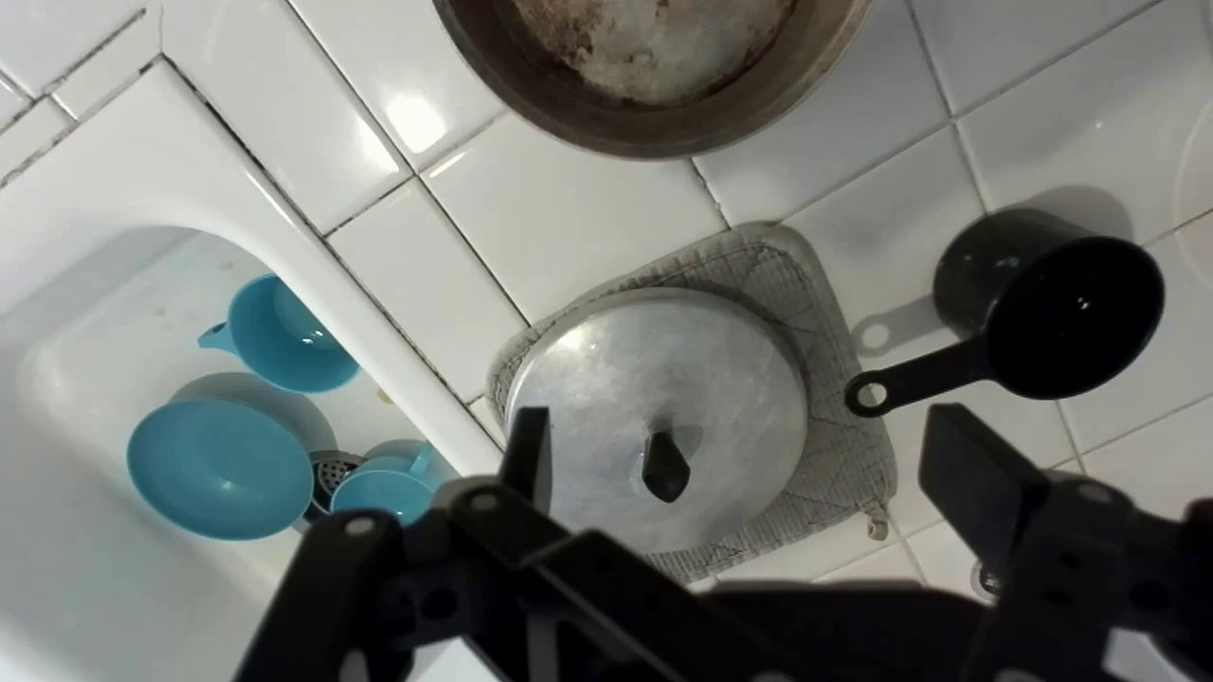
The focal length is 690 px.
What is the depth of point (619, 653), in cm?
8.0
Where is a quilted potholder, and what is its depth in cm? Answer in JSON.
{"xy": [844, 464], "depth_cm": 38.6}
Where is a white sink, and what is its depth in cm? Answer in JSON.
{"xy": [171, 170], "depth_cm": 31.5}
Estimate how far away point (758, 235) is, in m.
0.33
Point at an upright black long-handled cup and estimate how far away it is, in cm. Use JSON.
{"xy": [1071, 314], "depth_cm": 31.7}
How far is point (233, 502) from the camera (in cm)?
60.1
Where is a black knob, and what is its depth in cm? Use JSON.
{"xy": [666, 466], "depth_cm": 31.2}
